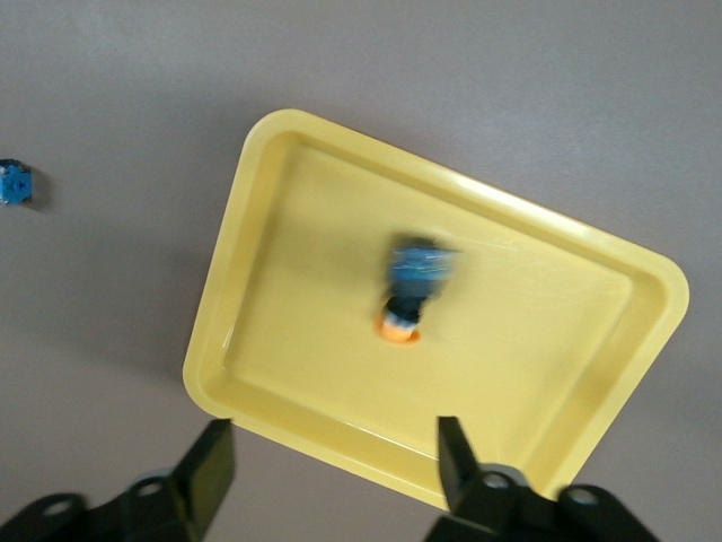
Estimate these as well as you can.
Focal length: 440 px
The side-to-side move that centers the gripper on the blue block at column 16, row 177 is 27 cm left.
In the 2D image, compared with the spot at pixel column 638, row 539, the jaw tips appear higher.
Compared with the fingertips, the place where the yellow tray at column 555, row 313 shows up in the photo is higher.
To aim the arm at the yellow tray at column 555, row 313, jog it 16 cm right and 1 cm up.
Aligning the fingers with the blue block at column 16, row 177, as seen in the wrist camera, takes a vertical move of 11 cm up.
